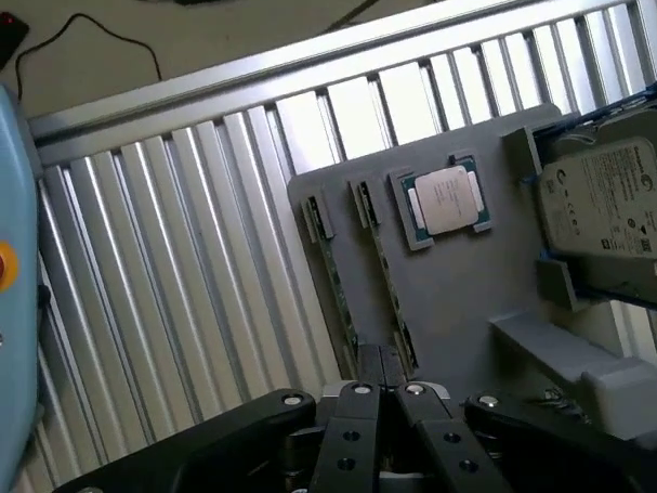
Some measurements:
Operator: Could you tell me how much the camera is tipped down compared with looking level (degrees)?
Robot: 86
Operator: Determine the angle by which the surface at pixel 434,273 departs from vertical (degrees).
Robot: 90
